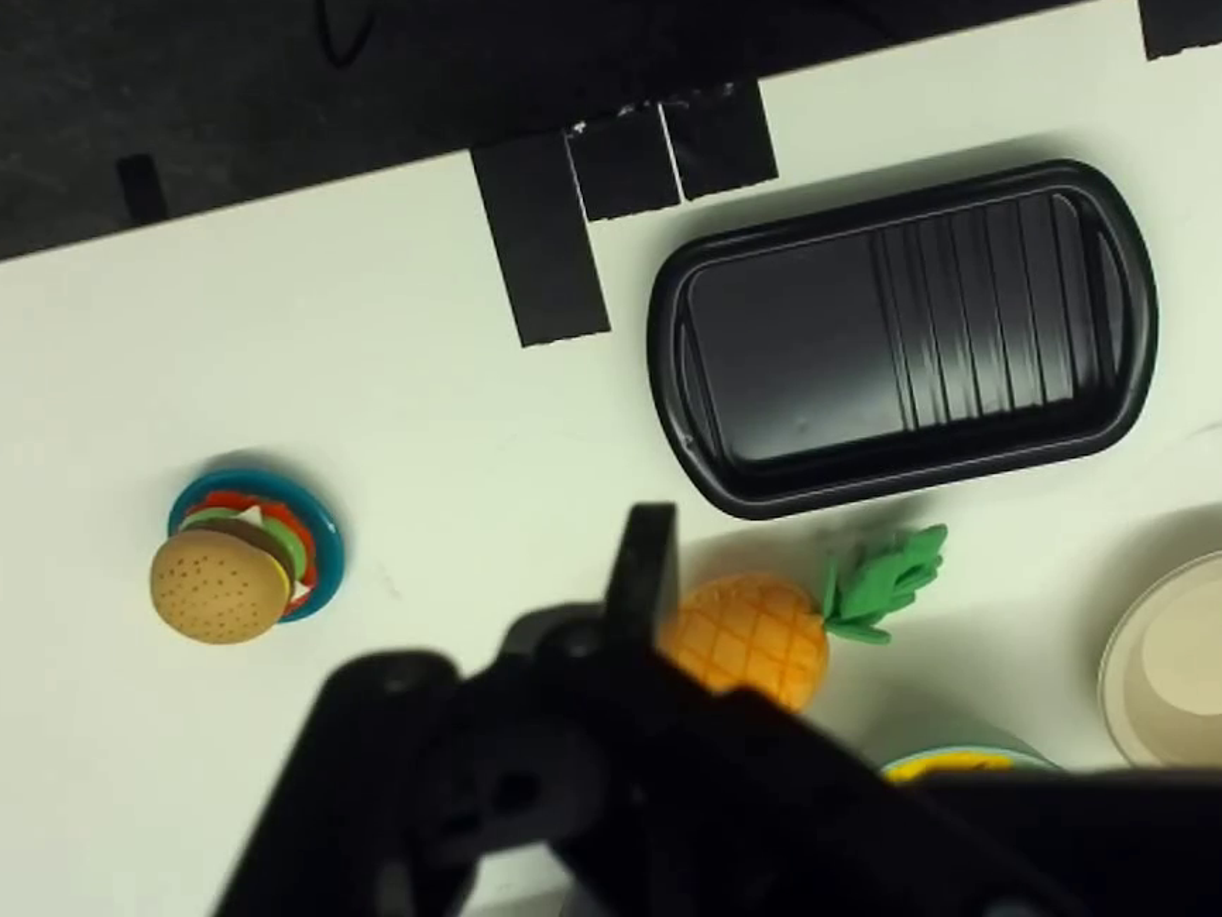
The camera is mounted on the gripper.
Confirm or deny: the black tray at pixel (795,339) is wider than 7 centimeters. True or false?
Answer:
True.
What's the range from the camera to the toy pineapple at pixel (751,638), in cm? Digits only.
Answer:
53.4
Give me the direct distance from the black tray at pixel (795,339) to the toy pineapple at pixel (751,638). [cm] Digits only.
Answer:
15.8
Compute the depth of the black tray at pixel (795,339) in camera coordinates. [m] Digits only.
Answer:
0.551
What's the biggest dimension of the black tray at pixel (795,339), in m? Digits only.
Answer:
0.264
